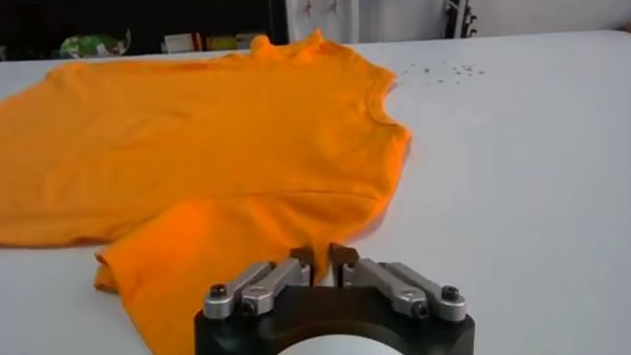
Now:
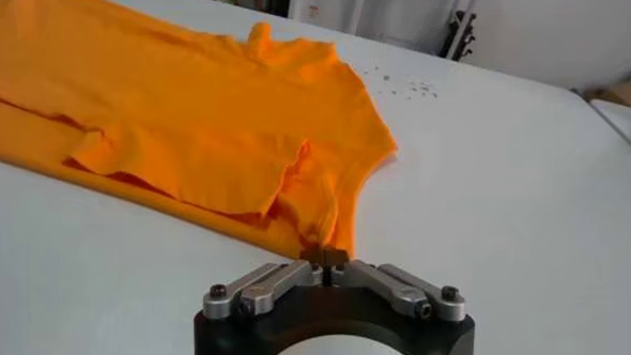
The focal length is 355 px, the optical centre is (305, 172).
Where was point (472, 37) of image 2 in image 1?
[472, 17]
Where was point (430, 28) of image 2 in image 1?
[427, 22]
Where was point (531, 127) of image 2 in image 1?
[592, 75]
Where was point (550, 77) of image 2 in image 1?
[563, 32]
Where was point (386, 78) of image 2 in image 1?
[426, 70]
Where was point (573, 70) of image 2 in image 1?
[585, 18]
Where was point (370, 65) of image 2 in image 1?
[405, 63]
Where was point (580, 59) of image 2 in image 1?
[589, 5]
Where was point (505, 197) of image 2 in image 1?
[605, 146]
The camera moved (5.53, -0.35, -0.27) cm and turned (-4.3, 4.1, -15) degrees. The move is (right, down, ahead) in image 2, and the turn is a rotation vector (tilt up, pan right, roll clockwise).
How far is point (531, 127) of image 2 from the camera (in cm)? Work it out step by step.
In image 1: (592, 75)
Lens distortion: small
With the camera's turn undone = (592, 75) rotated by (4.3, -4.1, 15) degrees = (574, 124)
Parallax in x = 574 - 531 = 43 px
Pixels from centre = 574 - 305 = 269 px
Depth = (focal length * move right - pixels from centre * move ahead) / parallax = (355 * 5.53 - 269 * (-0.27)) / 43 = (1963.15 - (-72.63)) / 43 = 2035.78 / 43 = 47.3 cm
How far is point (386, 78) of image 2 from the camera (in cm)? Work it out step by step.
In image 1: (426, 70)
Lens distortion: small
With the camera's turn undone = (426, 70) rotated by (4.3, -4.1, 15) degrees = (426, 75)
Parallax in x = 426 - 386 = 40 px
Pixels from centre = 426 - 305 = 121 px
Depth = (focal length * move right - pixels from centre * move ahead) / parallax = (355 * 5.53 - 121 * (-0.27)) / 40 = (1963.15 - (-32.67)) / 40 = 1995.82 / 40 = 49.9 cm
